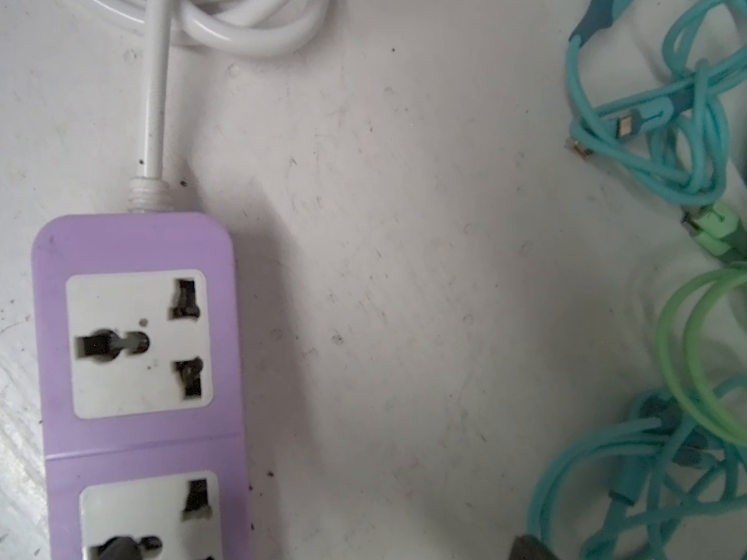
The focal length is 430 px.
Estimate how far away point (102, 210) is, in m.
0.136
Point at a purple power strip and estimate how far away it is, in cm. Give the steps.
Location: (141, 244)
Opposite edges: (45, 467), (247, 453)
Apparent size = sqrt((247 - 45)**2 + (467 - 453)**2) = 202 px
True size ~ 4.9 cm
Distance = focal length * true size / apparent size = 430 * 4.9 / 202 = 10.4 cm
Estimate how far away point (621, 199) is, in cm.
17.5
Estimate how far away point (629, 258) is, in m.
0.176
